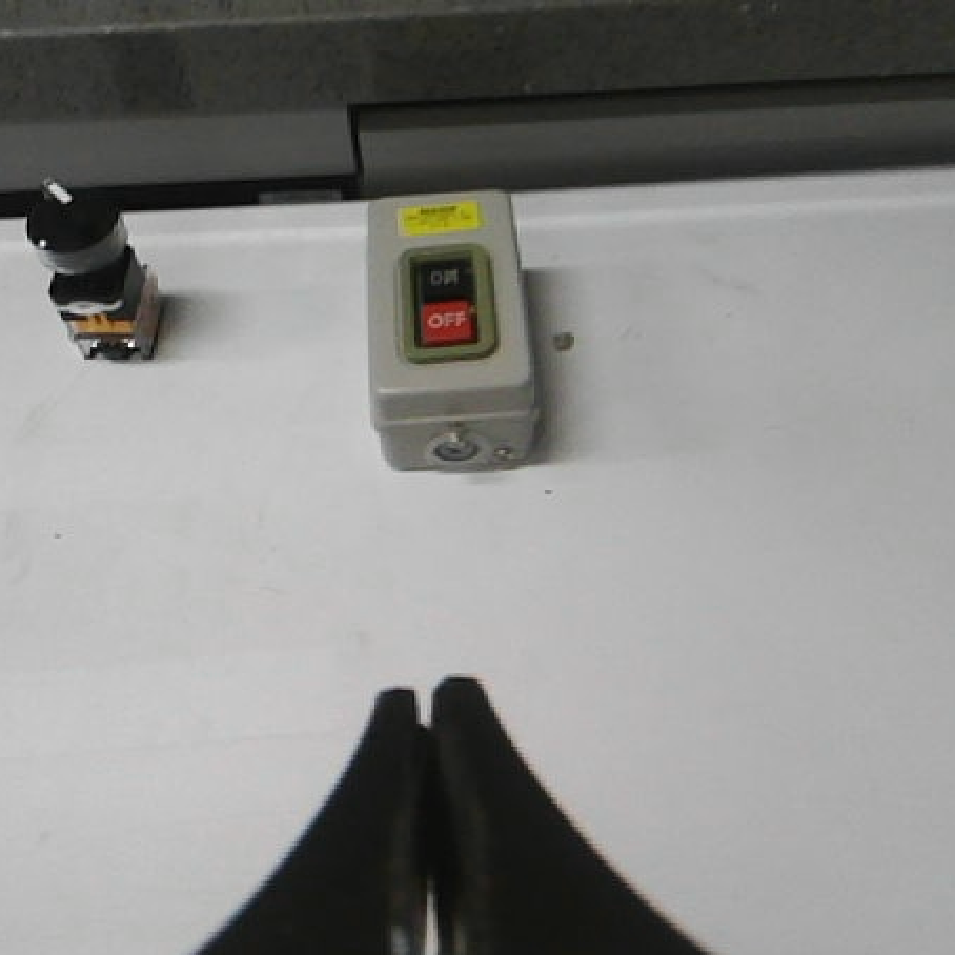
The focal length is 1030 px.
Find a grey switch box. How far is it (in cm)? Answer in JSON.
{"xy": [453, 356], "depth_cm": 35.4}
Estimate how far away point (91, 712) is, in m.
0.347
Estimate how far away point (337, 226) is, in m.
0.468
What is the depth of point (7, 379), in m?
0.428
